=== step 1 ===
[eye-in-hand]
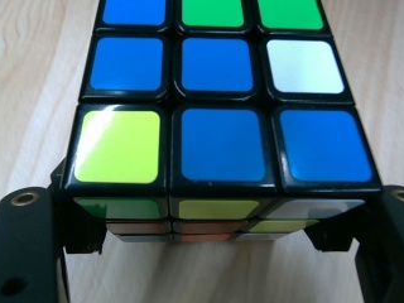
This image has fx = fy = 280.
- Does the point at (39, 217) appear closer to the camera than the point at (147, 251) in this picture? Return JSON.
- {"result": true}
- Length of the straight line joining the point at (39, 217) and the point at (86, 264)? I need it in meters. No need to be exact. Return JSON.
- {"result_m": 0.06}
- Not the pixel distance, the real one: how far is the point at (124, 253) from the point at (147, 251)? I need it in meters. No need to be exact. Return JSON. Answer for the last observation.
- {"result_m": 0.01}
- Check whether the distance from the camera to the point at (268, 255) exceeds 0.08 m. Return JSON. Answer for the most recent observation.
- {"result": true}
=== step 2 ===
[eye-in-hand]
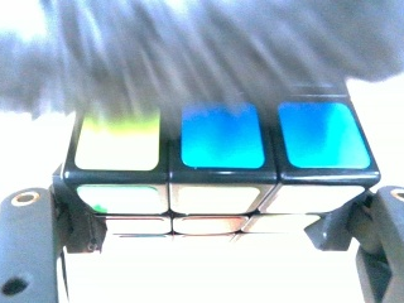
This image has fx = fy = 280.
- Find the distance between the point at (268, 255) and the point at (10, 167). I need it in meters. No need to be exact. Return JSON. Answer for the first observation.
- {"result_m": 0.12}
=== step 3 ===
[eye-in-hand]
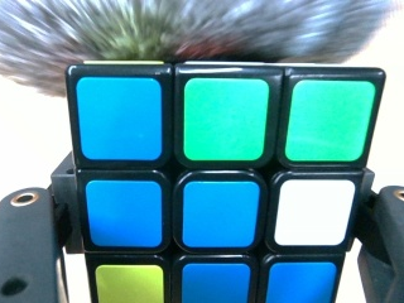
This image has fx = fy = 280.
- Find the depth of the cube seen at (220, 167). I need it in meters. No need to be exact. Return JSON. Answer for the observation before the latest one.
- {"result_m": 0.07}
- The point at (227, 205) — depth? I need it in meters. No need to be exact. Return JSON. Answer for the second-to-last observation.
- {"result_m": 0.08}
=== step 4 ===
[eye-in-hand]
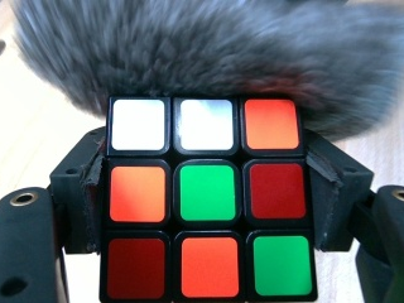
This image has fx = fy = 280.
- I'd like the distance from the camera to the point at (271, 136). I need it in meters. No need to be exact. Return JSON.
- {"result_m": 0.09}
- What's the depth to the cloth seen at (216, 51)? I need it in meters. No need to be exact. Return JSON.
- {"result_m": 0.08}
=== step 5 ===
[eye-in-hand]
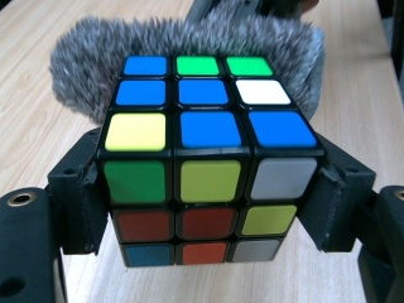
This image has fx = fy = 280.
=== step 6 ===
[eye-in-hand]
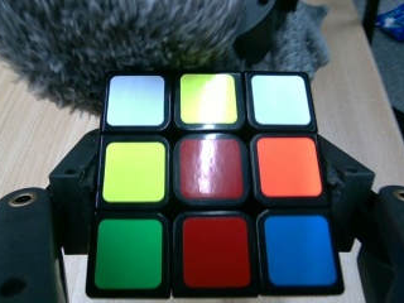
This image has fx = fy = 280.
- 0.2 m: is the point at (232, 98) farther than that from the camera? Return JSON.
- {"result": false}
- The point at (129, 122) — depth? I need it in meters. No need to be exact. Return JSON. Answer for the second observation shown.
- {"result_m": 0.07}
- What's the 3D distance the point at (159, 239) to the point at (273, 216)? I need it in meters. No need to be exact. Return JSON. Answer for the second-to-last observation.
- {"result_m": 0.04}
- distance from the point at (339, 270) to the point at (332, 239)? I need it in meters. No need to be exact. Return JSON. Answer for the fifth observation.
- {"result_m": 0.13}
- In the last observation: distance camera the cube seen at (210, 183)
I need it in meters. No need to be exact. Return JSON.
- {"result_m": 0.07}
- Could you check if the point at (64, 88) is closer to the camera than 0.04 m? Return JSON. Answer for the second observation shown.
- {"result": false}
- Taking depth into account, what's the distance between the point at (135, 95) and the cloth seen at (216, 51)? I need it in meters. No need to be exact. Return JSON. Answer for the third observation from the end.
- {"result_m": 0.03}
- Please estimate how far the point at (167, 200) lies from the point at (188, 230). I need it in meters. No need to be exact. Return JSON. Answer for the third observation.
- {"result_m": 0.01}
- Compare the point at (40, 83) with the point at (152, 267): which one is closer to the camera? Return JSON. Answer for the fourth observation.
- {"result": "point at (152, 267)"}
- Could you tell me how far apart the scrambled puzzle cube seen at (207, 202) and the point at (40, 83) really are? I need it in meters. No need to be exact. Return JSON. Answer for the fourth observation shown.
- {"result_m": 0.30}
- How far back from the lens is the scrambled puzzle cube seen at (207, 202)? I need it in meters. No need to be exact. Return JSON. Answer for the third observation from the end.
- {"result_m": 0.08}
